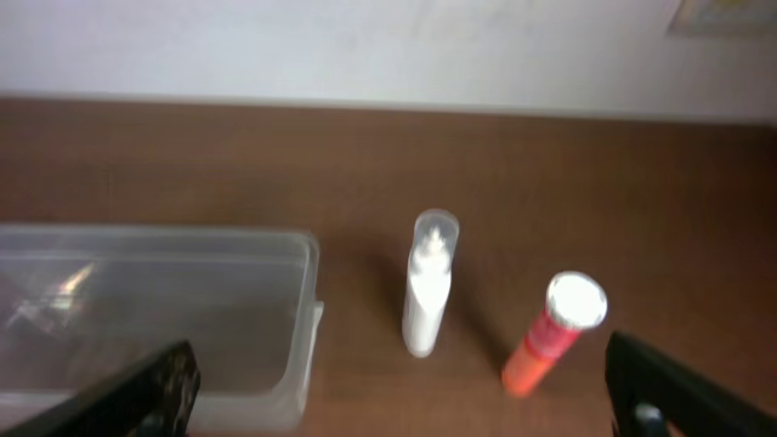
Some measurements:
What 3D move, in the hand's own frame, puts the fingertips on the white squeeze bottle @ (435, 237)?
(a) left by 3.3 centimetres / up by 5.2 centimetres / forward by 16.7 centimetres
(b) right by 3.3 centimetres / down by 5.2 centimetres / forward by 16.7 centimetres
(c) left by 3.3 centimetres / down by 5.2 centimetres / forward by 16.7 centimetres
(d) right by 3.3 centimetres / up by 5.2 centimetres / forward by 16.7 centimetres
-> (b)
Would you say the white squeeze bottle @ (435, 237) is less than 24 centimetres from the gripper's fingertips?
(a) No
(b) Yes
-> (b)
